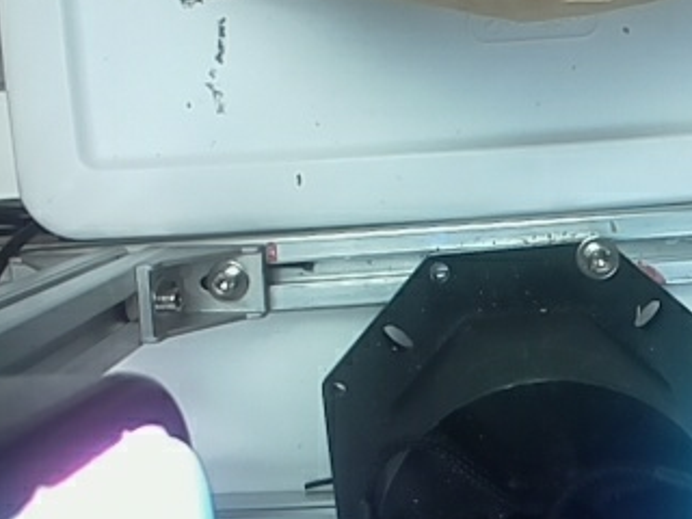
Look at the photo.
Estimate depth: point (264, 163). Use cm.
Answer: Roughly 28.9 centimeters.
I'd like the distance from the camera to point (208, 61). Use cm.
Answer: It's roughly 28.8 centimeters from the lens.
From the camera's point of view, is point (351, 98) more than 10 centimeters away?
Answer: Yes
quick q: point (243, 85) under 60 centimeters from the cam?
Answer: Yes
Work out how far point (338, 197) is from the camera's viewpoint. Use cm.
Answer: 28.5 centimeters, roughly.
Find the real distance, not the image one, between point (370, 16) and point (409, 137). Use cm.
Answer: Just about 5.1 centimeters.
